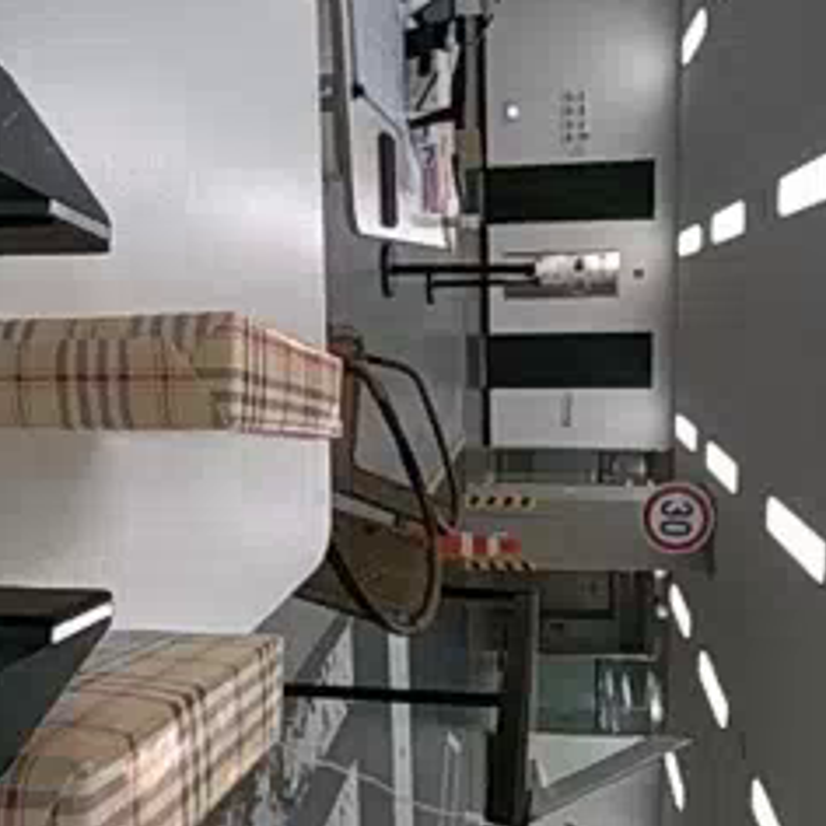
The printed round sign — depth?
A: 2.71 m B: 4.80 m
B
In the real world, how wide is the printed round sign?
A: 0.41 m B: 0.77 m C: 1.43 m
A
